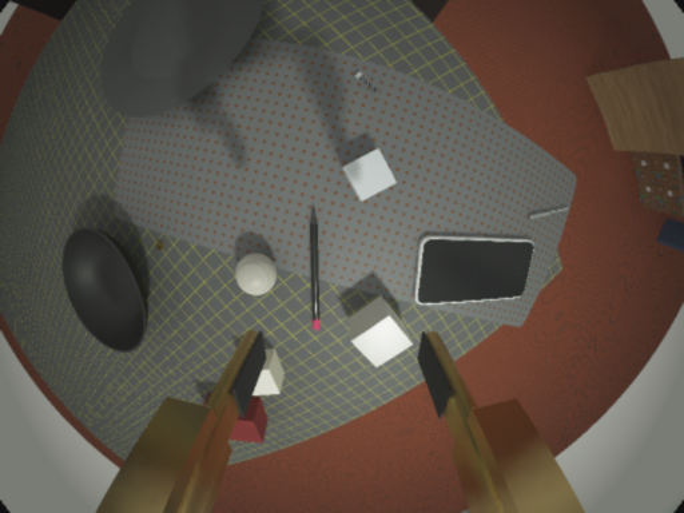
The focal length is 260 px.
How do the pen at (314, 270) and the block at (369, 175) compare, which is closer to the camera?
The block.

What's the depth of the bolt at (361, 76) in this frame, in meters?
About 0.204 meters.

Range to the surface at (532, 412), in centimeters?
About 147.3 centimeters.

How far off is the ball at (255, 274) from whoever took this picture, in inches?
About 8.7 inches.

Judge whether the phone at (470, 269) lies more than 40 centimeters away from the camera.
No.

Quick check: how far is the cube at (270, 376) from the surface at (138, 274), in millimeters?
About 182 millimeters.

